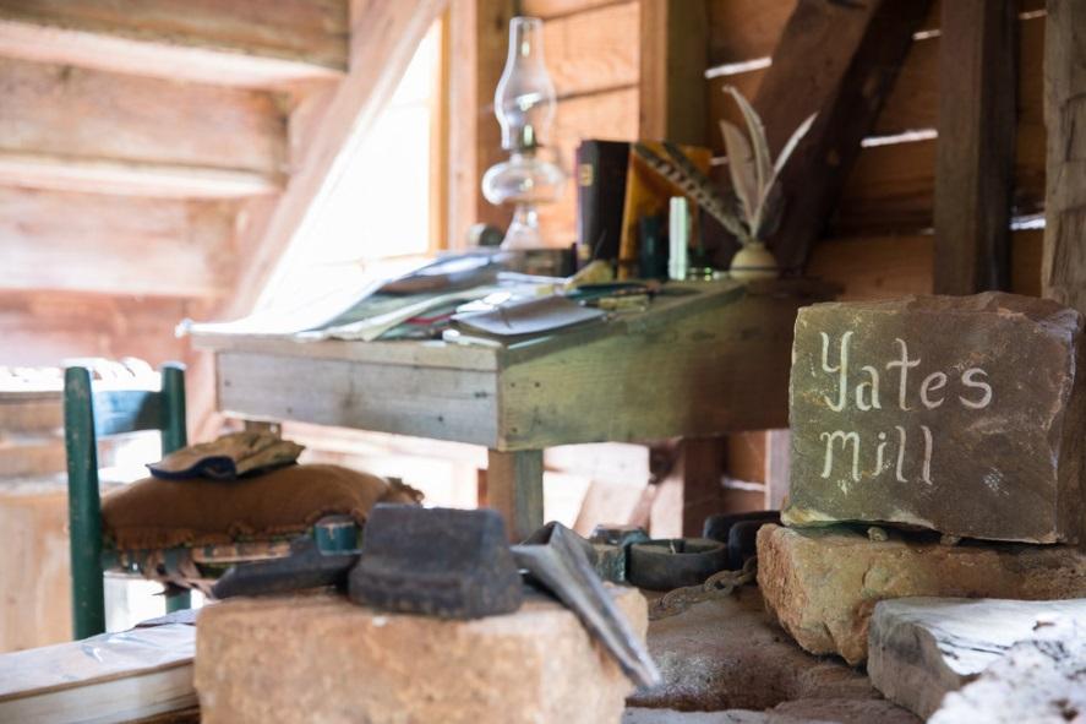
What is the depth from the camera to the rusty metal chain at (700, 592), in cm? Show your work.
Opposite edges: (650, 614), (757, 569)
Actual span across the view ≈ 18.9 cm
Span in pixels = sqrt((757 - 650)^2 + (614 - 569)^2) = 116 px
Focal length ≈ 1270 px
Depth = focal length * actual span / span in pixels = 1270 * 18.9 / 116 = 206.9 cm
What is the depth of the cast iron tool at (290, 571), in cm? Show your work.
Opposite edges: (214, 598), (357, 524)
Actual span across the view ≈ 16.6 cm
Span in pixels = sqrt((357 - 214)^2 + (598 - 524)^2) = 161 px
Depth = focal length * actual span / span in pixels = 1270 * 16.6 / 161 = 130.9 cm
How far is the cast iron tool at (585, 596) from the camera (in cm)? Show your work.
Opposite edges: (523, 541), (661, 681)
Actual span across the view ≈ 19.2 cm
Span in pixels = sqrt((661 - 523)^2 + (681 - 541)^2) = 197 px
Depth = focal length * actual span / span in pixels = 1270 * 19.2 / 197 = 123.8 cm
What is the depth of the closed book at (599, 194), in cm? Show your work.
Opposite edges: (602, 139), (602, 260)
Actual span across the view ≈ 27.4 cm
Span in pixels = 260 - 139 = 121 px
Depth = focal length * actual span / span in pixels = 1270 * 27.4 / 121 = 287.6 cm
